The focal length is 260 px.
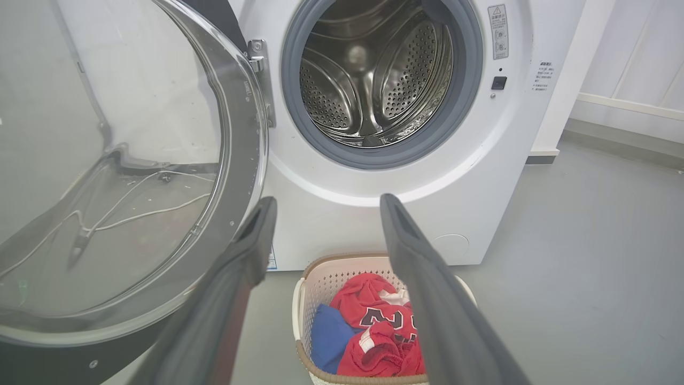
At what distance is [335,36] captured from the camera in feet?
2.419

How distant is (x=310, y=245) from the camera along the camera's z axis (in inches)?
24.46

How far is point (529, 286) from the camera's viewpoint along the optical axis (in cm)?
65.9

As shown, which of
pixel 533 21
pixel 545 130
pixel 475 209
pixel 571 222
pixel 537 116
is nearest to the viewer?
pixel 533 21

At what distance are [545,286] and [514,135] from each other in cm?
44.7

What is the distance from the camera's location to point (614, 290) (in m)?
0.638

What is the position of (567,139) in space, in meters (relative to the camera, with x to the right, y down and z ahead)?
(1.303, -0.254, 1.453)

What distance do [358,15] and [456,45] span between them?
1.204 ft

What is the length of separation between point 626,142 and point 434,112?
1571 millimetres

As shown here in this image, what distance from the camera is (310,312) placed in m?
0.533

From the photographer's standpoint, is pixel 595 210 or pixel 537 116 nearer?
pixel 537 116

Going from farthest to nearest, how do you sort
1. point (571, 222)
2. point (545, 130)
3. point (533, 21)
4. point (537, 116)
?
point (545, 130) > point (571, 222) > point (537, 116) > point (533, 21)

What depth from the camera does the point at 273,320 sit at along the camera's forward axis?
23.26 inches

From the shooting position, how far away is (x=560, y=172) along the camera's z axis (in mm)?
1152

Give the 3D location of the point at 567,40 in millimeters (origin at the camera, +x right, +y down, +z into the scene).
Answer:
(365, -231, 401)

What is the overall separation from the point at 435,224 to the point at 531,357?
32.5cm

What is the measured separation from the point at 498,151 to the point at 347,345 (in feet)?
1.502

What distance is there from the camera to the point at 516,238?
31.87 inches

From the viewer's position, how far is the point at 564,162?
1240mm

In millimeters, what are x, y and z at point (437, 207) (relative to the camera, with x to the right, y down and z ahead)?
(215, 50, 573)

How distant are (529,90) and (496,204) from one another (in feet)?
0.815

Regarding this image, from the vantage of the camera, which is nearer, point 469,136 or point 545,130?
point 469,136

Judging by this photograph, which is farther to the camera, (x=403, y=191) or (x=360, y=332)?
(x=403, y=191)
